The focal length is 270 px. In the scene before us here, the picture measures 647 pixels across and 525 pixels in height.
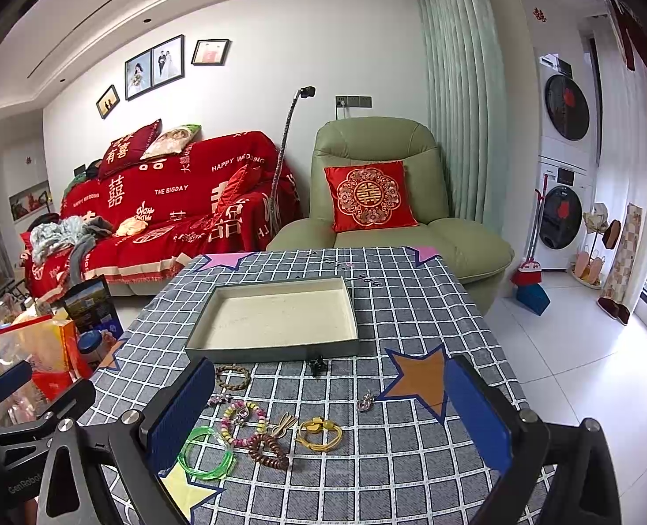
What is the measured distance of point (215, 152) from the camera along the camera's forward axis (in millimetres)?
1656

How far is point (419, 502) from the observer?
188 millimetres

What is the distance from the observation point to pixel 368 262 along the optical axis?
706 mm

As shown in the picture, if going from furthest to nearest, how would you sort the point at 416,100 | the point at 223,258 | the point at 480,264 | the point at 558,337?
the point at 416,100
the point at 558,337
the point at 480,264
the point at 223,258

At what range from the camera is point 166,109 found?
1724mm

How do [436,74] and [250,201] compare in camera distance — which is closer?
[250,201]

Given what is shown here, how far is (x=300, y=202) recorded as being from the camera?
1968 millimetres

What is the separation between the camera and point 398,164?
1.340 metres

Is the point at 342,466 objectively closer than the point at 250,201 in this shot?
Yes

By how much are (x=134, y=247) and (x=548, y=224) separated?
2.692 m

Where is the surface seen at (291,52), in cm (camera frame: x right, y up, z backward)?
(-24.0, 155.6, -154.9)

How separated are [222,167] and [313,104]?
77.8cm

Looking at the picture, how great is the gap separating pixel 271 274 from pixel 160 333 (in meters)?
0.309

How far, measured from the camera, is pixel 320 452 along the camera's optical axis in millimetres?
262

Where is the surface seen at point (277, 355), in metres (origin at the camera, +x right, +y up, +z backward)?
(-0.072, -0.143, -0.397)

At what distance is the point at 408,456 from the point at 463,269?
0.780 meters

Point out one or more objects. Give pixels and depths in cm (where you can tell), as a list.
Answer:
- green bangle (206, 453)
- black clip (318, 365): 37.9 cm
- small charm (365, 400): 32.5 cm
- multicoloured bead bracelet (243, 416)
- table (424, 488): 20.3 cm
- yellow cord bracelet (319, 433)

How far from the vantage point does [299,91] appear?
0.927 meters
